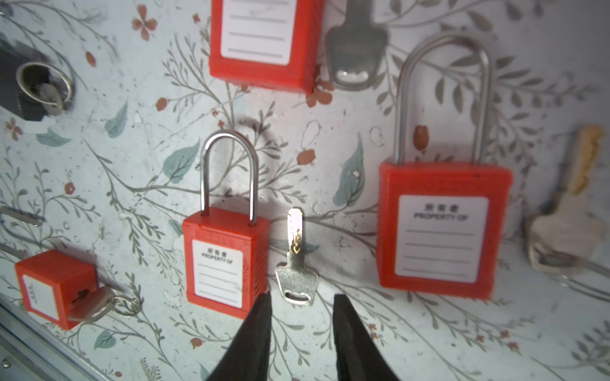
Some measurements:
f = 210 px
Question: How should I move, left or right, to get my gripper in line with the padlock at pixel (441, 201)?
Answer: Looks like right.

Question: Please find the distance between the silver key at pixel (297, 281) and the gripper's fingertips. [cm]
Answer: 2.3 cm, roughly.

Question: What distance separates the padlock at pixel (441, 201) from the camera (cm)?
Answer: It's 7.3 cm away.

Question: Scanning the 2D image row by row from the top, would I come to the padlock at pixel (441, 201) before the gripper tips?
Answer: Yes.

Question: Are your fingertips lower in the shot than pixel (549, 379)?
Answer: No.

